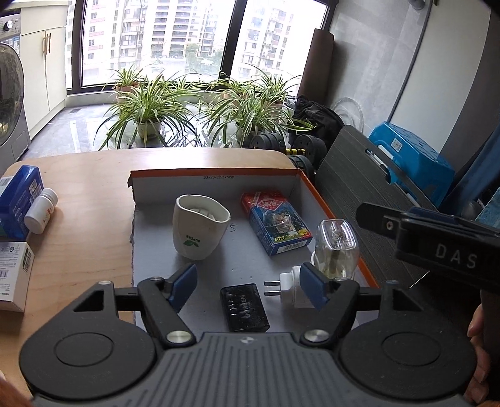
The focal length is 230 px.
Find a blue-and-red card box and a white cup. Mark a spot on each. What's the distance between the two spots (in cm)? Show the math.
Blue-and-red card box: at (277, 224), depth ≈ 27.9 cm
White cup: at (200, 232), depth ≈ 21.3 cm
Difference in the image plane ≈ 7.9 cm
Depth difference = 27.9 − 21.3 = 6.6 cm
Distance = √(difference in the image plane² + depth difference²) = √(7.9² + 6.6²) = 10.3 cm
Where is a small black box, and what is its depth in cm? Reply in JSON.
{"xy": [245, 308], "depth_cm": 19.4}
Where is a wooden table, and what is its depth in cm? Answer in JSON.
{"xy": [94, 194], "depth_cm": 27.7}
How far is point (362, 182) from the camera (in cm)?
72.5
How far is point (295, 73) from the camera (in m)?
1.667
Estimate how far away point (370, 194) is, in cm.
69.5
